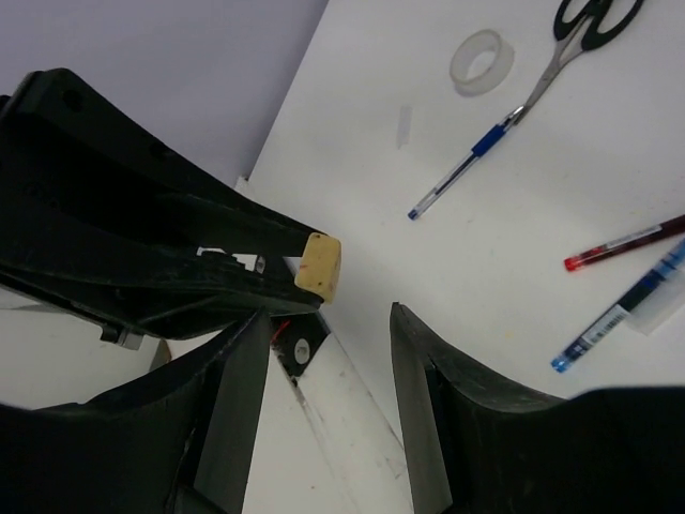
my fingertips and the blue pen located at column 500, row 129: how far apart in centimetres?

26.2

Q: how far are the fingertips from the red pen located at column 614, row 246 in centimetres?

20.7

